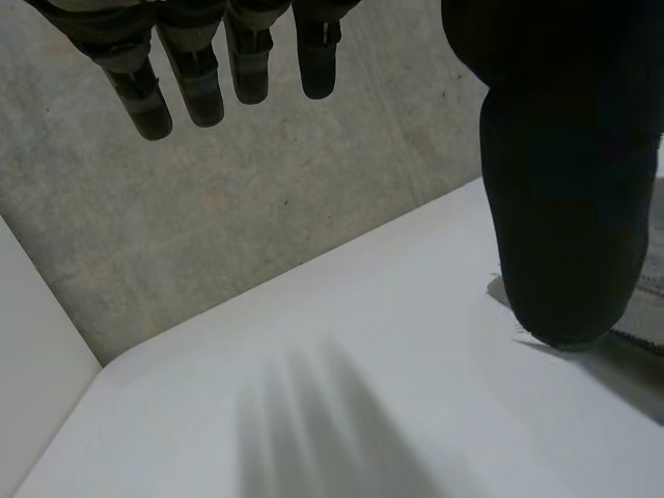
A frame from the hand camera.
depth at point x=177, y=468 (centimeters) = 29.2
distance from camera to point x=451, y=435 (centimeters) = 21.8
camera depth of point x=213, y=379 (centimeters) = 40.3
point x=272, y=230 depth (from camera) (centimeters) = 64.1
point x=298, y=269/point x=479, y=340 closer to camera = point x=479, y=340
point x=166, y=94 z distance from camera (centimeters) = 57.1
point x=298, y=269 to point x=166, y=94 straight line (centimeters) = 31.6
